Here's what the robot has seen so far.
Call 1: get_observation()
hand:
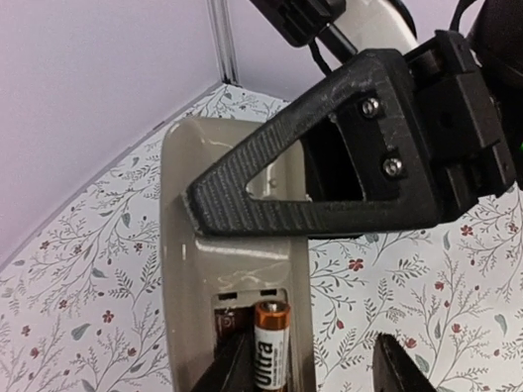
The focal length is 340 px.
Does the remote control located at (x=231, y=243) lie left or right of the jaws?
Left
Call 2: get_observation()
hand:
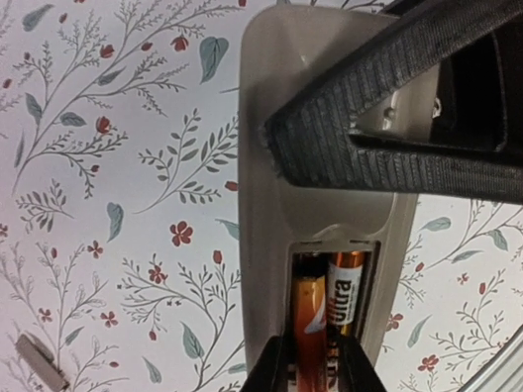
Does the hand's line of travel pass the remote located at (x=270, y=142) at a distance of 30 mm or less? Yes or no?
No
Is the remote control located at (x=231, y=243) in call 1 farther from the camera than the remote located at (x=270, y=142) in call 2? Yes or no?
Yes
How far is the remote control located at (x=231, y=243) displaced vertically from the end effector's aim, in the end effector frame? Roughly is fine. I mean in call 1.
30 mm up
